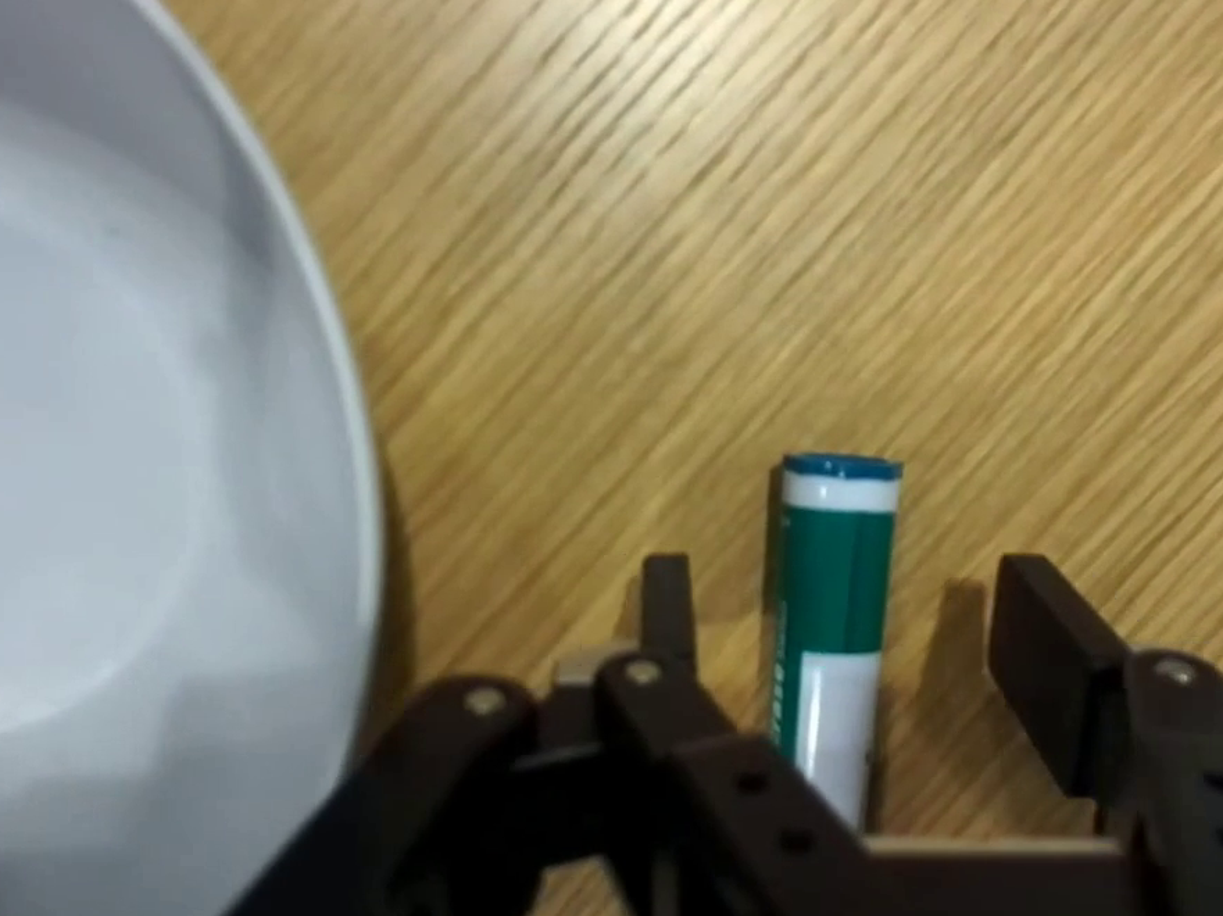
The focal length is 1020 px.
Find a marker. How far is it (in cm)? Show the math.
Pixel: (843, 487)
Opposite edges: (776, 633), (882, 644)
Apparent size = √((882 - 776)² + (644 - 633)²) = 107 px
True size ≈ 1.7 cm
Depth = focal length · true size / apparent size = 1020 · 1.7 / 107 = 16.2 cm
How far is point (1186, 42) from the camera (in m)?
0.174
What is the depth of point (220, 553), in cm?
15.8
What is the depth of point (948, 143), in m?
0.172
